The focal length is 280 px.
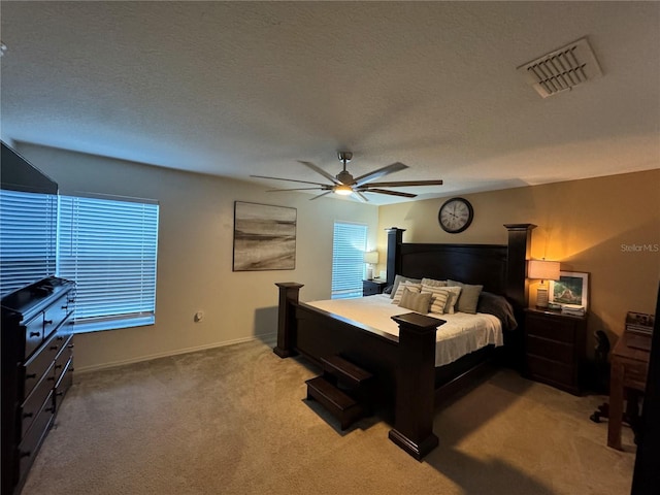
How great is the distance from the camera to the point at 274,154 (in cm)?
285

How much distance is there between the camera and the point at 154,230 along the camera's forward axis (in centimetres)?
354

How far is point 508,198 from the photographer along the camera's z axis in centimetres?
400

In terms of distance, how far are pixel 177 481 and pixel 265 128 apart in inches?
98.3

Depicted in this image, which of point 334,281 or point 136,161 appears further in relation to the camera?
point 334,281

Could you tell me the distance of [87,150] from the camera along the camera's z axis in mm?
2957

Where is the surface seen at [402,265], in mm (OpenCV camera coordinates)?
(1293, 321, 5055)

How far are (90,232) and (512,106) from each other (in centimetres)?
411

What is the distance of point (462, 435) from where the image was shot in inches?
90.4

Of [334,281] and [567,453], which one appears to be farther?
[334,281]

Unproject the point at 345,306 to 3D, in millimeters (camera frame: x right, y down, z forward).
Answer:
(204, 758, 3631)

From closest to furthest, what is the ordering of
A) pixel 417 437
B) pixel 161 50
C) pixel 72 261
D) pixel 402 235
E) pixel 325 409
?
pixel 161 50 < pixel 417 437 < pixel 325 409 < pixel 72 261 < pixel 402 235

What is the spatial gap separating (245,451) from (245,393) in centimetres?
78

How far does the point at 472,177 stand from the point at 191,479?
155 inches

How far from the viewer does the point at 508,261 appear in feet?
12.1

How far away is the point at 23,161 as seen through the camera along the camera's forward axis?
2051mm

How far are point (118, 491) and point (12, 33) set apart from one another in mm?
2472

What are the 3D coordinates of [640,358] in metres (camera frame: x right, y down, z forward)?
(2.33, 0.83, 2.13)

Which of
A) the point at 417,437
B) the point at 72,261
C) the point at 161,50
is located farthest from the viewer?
the point at 72,261

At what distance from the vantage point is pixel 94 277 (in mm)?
3209

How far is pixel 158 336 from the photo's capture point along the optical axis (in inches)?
140

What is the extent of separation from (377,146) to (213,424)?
108 inches

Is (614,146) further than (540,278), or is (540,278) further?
(540,278)
